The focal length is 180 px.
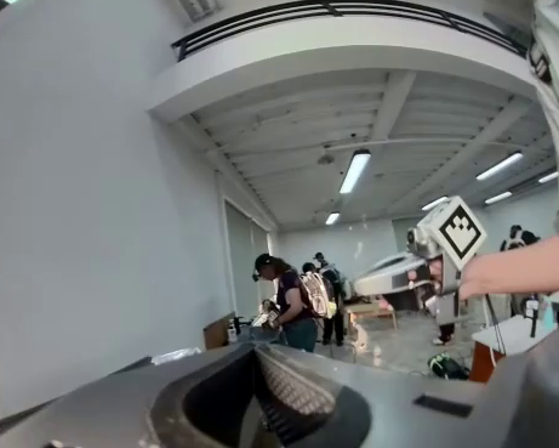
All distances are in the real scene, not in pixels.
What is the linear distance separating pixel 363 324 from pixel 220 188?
139.81 inches

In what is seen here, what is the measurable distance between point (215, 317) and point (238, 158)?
1.88 metres

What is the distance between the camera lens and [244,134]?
188.7 cm

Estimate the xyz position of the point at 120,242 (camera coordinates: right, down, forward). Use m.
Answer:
(-0.783, 0.064, 0.709)

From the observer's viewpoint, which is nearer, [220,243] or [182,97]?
[182,97]

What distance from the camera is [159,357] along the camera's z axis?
1.123ft

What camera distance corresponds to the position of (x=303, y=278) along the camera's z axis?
1.56 m

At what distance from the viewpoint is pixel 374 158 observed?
2376 millimetres

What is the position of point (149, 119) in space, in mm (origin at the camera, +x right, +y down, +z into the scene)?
(-884, -786, 1055)

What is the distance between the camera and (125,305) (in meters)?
0.64

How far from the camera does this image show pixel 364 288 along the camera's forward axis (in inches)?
8.89

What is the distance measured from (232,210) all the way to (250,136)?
1.20 m

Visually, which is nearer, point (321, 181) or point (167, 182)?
point (167, 182)

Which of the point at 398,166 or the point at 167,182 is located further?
the point at 398,166

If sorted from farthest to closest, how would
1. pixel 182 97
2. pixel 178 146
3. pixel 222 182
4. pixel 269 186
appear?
pixel 269 186 → pixel 222 182 → pixel 178 146 → pixel 182 97

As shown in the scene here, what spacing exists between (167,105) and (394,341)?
388.3 cm

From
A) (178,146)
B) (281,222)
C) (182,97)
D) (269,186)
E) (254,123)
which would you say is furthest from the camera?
(281,222)

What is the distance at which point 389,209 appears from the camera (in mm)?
4342

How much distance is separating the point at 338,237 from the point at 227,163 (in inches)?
124.15

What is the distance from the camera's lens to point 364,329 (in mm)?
2953

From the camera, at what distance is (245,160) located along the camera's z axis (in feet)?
7.73

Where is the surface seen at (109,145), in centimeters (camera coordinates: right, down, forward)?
(-86.9, -46.3, 71.3)

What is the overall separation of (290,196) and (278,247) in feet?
4.35
